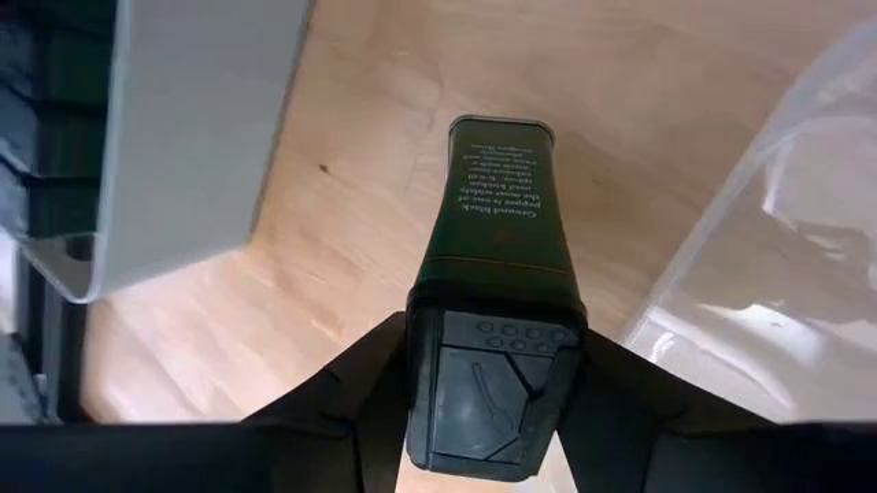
> Vertically, in the gripper's view, how far is the black pepper box seen at column 500, row 206 from the jaws' center line?
Up 3 centimetres.
> Depth of the black pepper box seen at column 500, row 206 from the viewer?
9 centimetres.
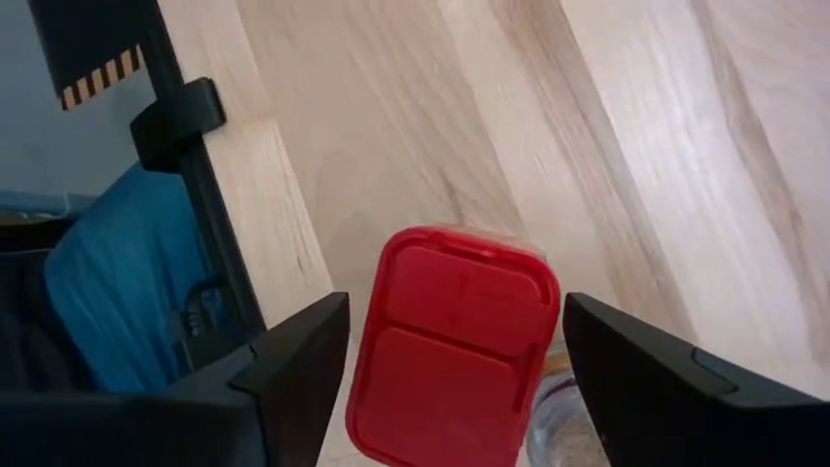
> Vertically, in the gripper's view, how far is the red lid seen at column 453, row 344 from the jaws' center line?
Down 1 centimetre.
> Depth of the red lid seen at column 453, row 344 from the viewer?
11 centimetres.
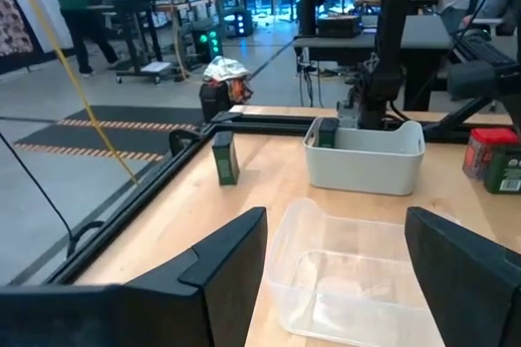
> Depth of the grey tray seen at column 365, row 156 from the viewer?
51 centimetres.
